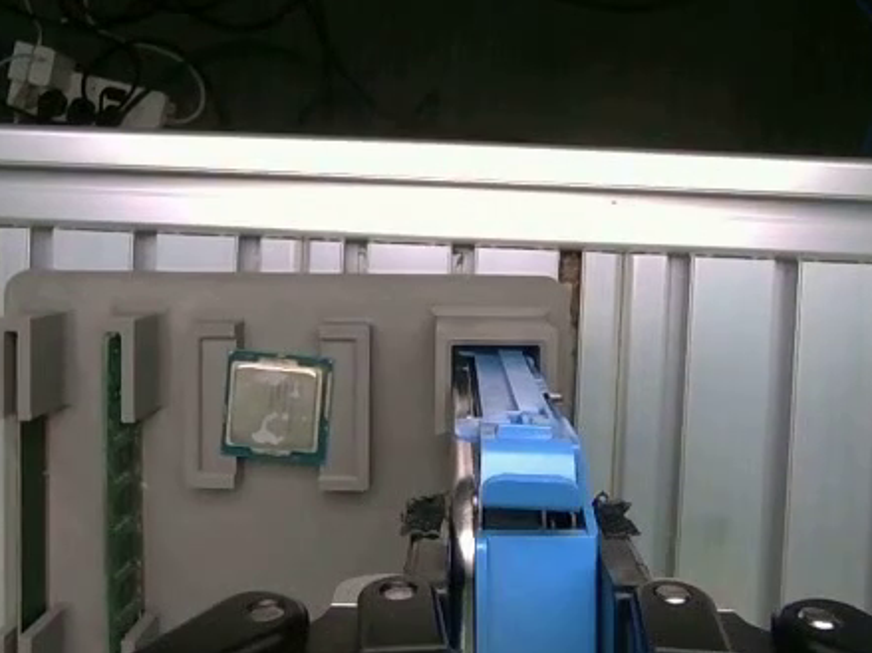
Query: In the wrist camera's frame, what's the left/right, up/down and forward/back translation from the processor chip near 277,393 to the grey parts tray near 233,526?
Result: Left: 0.019 m, down: 0.051 m, forward: 0.013 m.
Query: Is the processor chip too broad to fit between fingers with a 0.057 m opening? Yes or no?
Result: No.
